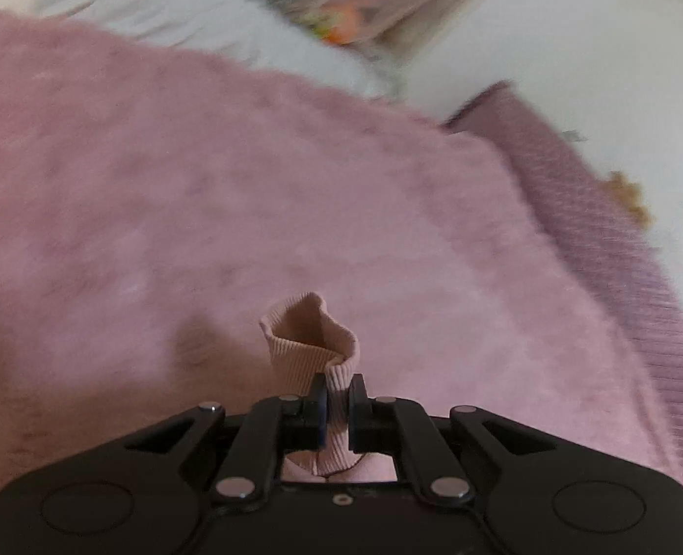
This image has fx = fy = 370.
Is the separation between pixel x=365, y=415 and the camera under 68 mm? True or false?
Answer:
False
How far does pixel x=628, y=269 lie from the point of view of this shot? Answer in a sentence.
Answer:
I'd estimate 1095 mm.
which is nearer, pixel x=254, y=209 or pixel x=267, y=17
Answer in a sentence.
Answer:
Pixel x=254, y=209 is nearer.
